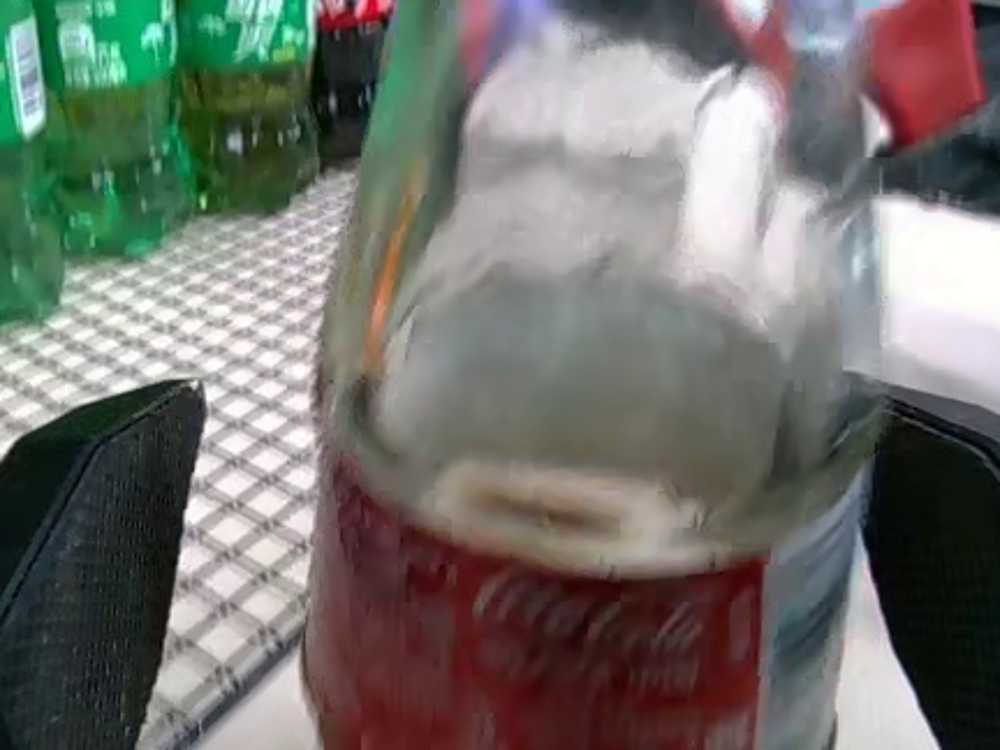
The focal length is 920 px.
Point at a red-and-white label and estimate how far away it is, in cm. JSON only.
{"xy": [552, 718], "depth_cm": 7.1}
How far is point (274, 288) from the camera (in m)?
0.334
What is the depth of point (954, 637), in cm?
7.5
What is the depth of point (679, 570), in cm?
6.7
